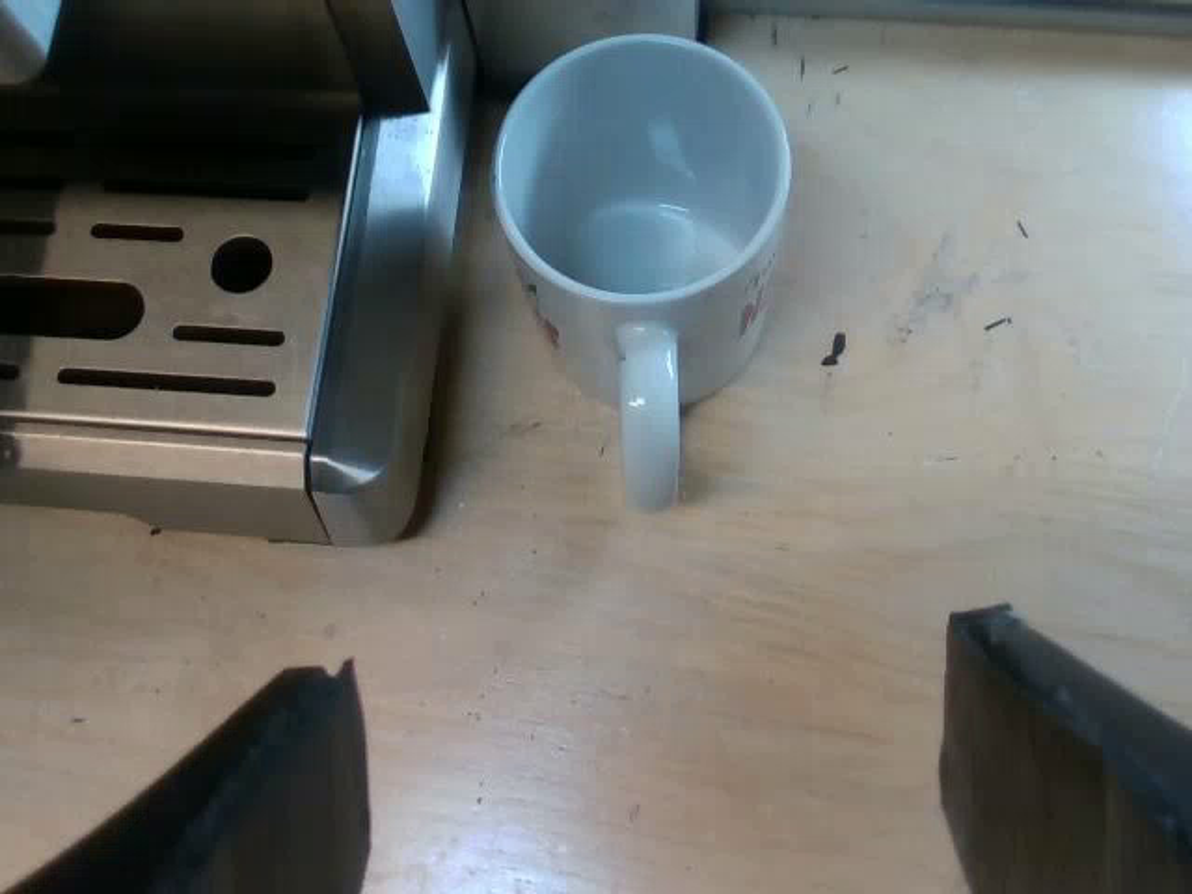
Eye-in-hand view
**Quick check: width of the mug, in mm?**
80 mm

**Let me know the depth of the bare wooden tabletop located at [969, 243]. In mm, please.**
400 mm

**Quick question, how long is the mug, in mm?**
117 mm

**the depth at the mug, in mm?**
389 mm

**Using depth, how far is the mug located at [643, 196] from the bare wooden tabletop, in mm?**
115 mm

